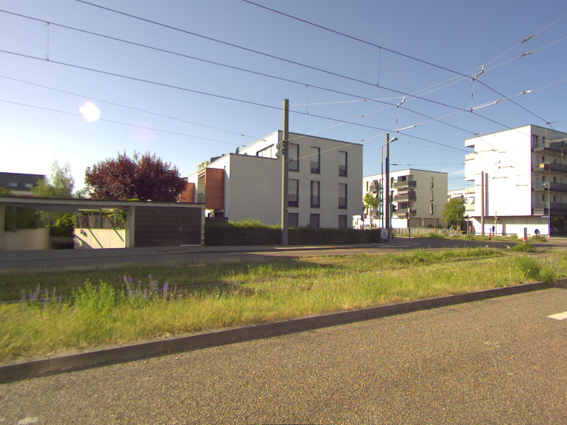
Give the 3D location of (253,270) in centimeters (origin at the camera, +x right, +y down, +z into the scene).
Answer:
(-87, 161, 1007)

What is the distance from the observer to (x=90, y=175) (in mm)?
30953

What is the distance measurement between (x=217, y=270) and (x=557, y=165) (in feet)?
218

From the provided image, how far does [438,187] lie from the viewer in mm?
78854

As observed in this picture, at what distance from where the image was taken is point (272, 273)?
390 inches

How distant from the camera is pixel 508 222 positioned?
56.1 metres

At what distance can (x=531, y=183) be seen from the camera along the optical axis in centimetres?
5244

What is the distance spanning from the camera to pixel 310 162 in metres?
31.0

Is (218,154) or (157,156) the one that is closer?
(157,156)

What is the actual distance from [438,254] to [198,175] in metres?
21.2

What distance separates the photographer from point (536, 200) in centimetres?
5306

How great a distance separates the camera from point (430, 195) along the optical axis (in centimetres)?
7780

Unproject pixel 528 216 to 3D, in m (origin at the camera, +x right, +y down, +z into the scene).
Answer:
(38.23, 0.53, 53.43)

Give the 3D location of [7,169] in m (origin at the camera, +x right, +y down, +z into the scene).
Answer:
(-48.04, -7.16, 62.04)

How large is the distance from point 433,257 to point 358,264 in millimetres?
3587

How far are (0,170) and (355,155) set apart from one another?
62.1 meters

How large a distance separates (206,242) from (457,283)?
17323 mm

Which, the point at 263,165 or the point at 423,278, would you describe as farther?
the point at 263,165

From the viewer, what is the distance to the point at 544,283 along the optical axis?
7.93 metres

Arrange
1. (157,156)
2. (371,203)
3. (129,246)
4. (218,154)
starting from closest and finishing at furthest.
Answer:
(129,246) < (157,156) < (218,154) < (371,203)

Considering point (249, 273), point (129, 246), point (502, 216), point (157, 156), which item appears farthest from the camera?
point (502, 216)

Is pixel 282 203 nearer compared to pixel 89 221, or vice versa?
pixel 282 203

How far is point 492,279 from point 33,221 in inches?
1257
